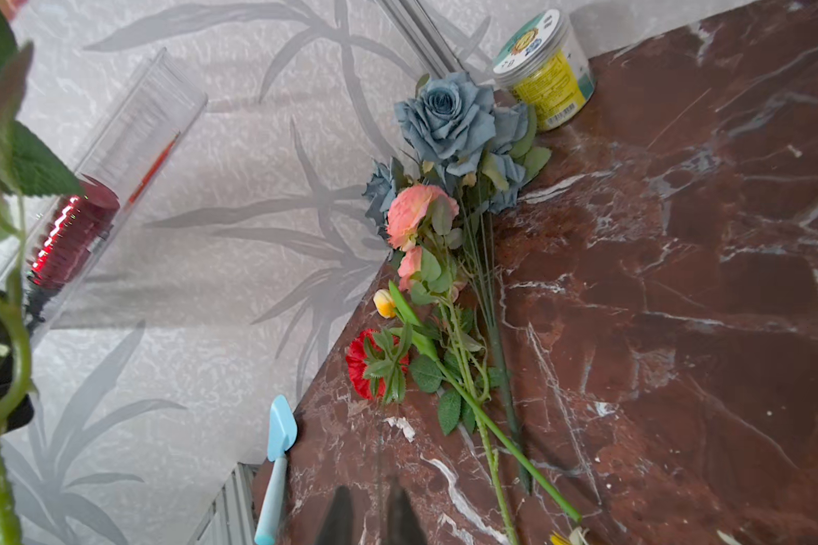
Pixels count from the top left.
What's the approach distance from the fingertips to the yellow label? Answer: 377 millimetres
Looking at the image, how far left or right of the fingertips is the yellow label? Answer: 189 millimetres right
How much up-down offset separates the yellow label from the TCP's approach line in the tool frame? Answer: 125 millimetres up
